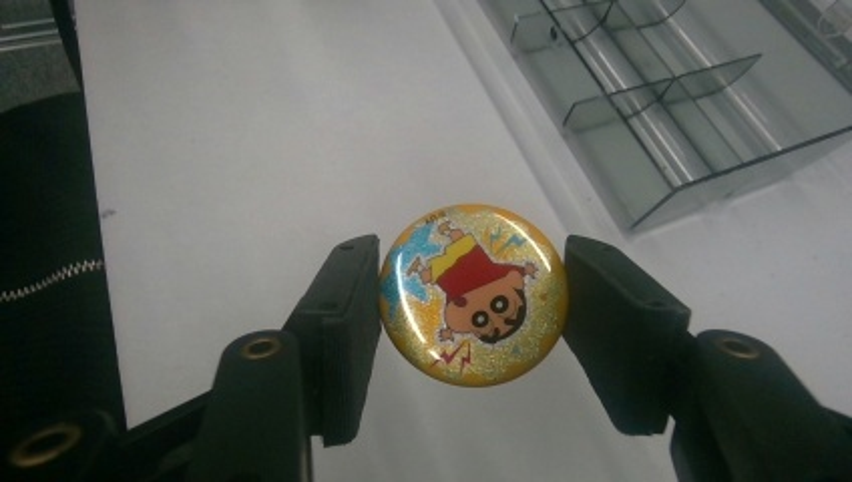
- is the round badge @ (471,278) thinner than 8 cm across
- Yes.
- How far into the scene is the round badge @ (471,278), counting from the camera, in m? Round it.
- 0.08 m.
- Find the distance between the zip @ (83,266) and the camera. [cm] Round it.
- 17 cm.
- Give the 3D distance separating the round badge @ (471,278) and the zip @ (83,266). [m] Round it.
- 0.17 m.
